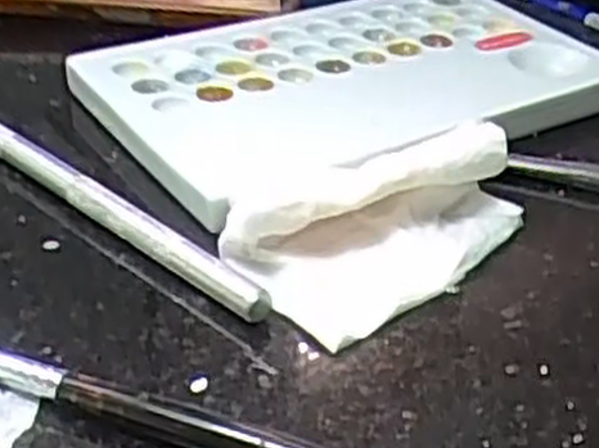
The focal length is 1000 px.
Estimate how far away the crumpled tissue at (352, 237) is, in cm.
24.0
